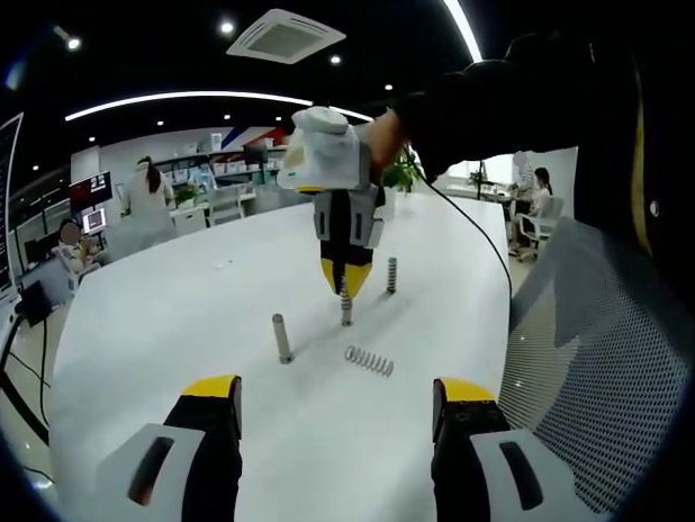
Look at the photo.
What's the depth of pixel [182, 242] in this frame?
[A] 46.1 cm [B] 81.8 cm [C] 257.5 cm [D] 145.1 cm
[B] 81.8 cm
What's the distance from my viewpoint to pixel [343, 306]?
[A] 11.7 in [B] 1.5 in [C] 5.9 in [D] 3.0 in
[A] 11.7 in
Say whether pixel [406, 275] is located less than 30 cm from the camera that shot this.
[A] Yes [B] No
[B] No
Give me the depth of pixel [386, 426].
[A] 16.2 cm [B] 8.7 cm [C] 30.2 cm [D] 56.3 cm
[A] 16.2 cm
